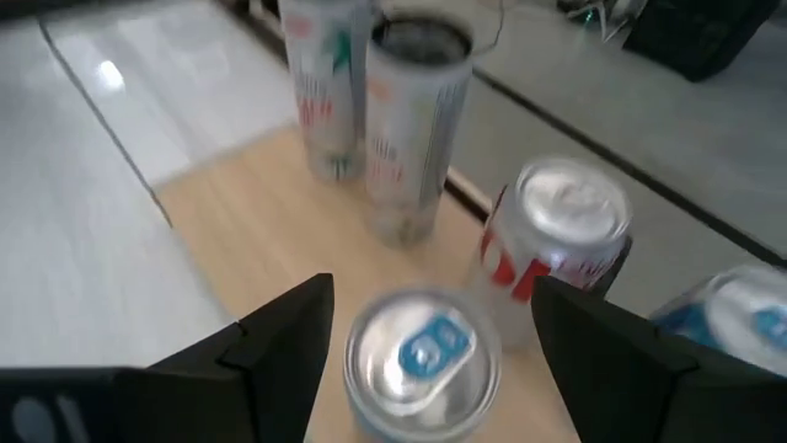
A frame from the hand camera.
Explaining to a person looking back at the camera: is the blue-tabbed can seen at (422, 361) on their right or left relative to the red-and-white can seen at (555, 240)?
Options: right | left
right
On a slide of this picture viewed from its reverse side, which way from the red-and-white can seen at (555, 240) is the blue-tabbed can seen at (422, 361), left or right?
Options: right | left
right
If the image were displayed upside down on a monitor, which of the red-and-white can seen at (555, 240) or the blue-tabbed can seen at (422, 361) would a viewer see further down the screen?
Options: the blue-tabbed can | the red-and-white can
the red-and-white can
